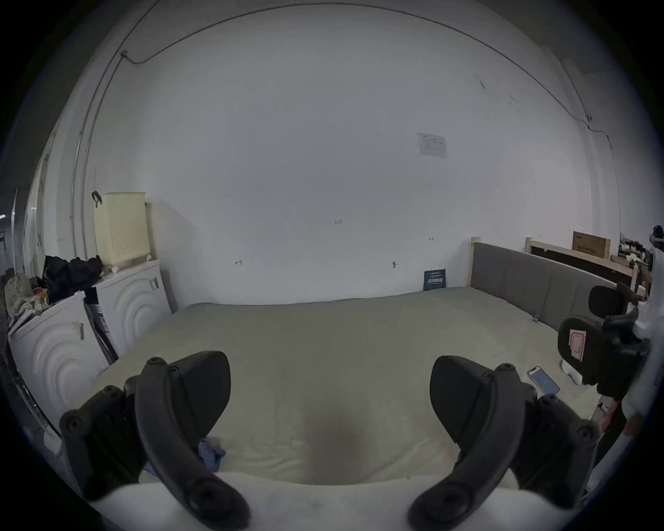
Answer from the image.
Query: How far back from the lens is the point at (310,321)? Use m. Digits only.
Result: 0.925
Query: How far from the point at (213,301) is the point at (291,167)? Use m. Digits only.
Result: 1.023
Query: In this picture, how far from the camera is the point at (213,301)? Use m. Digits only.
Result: 1.192
